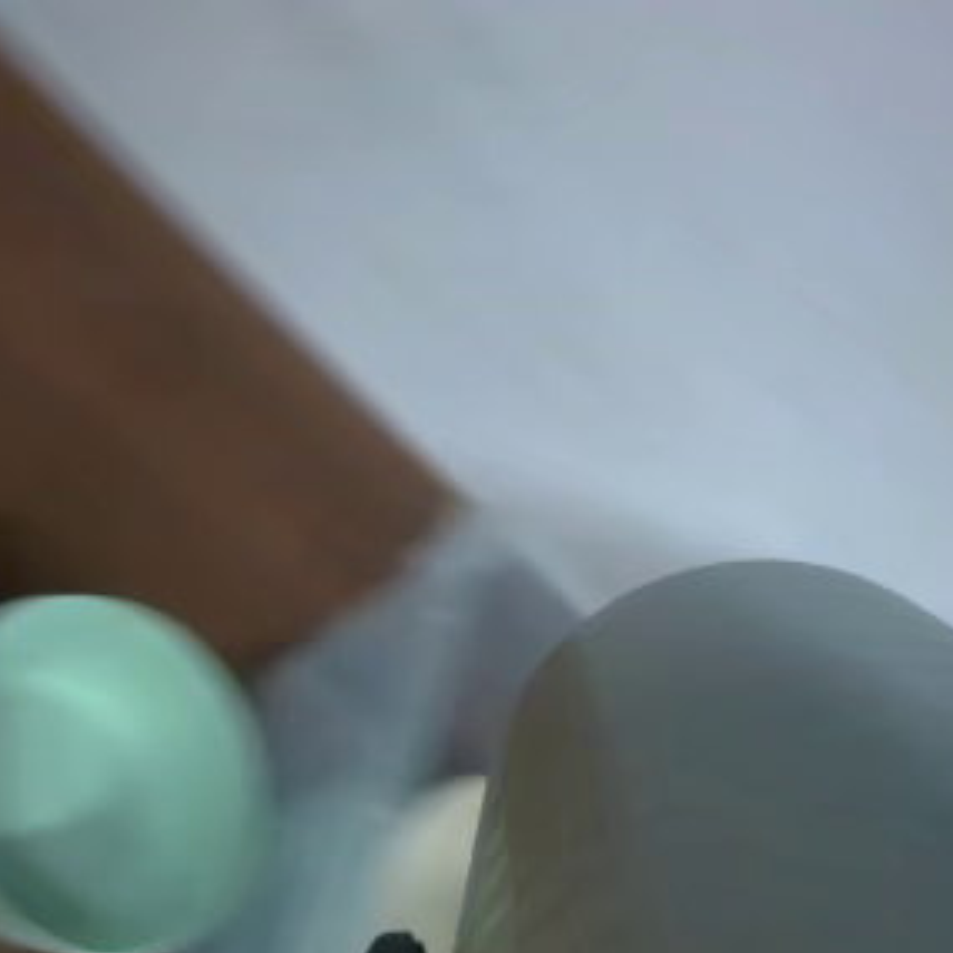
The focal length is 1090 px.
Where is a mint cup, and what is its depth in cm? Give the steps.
Location: (88, 764)
Opposite edges: (7, 942), (186, 631)
Apparent span = sqrt((186 - 7)**2 + (942 - 631)**2) = 359 px
Physical span ~ 11.6 cm
Distance = focal length * physical span / apparent span = 1090 * 11.6 / 359 = 35.2 cm
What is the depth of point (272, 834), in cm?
44.0
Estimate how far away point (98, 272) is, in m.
0.487
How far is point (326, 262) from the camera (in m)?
0.560
